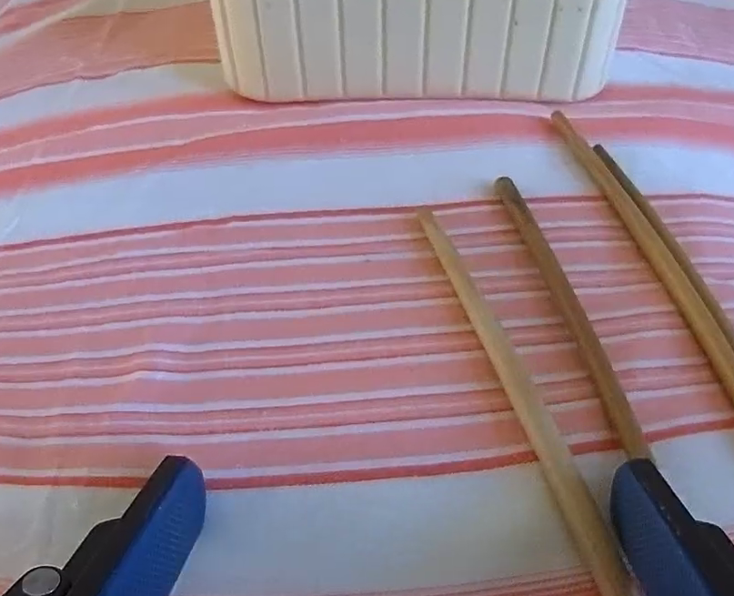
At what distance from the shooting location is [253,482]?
0.117 m

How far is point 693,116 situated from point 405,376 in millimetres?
173

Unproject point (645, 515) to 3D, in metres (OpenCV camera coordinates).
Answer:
(0.051, 0.040, 0.090)

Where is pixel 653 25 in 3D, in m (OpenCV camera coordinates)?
(0.155, -0.153, 0.254)

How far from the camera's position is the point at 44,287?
6.04 inches

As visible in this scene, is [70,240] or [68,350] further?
[70,240]

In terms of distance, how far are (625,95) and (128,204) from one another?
0.650 feet

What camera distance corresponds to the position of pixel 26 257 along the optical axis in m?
0.161

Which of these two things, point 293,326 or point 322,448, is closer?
point 322,448

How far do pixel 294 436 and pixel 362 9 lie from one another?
5.55 inches

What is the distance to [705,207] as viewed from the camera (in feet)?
0.542

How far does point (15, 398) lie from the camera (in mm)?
130

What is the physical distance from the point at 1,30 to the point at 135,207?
0.271m

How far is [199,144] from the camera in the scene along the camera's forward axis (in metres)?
0.191

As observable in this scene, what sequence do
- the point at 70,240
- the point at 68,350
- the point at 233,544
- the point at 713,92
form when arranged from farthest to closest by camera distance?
the point at 713,92, the point at 70,240, the point at 68,350, the point at 233,544

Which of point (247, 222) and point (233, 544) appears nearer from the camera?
point (233, 544)

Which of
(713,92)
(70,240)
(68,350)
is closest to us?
(68,350)

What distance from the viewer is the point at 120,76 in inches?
8.96

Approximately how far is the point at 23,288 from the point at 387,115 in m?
0.138

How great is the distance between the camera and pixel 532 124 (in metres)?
0.192

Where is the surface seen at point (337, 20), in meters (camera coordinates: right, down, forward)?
(-0.011, -0.097, 0.179)

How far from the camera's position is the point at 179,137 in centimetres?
19.4

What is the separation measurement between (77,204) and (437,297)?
0.127 metres
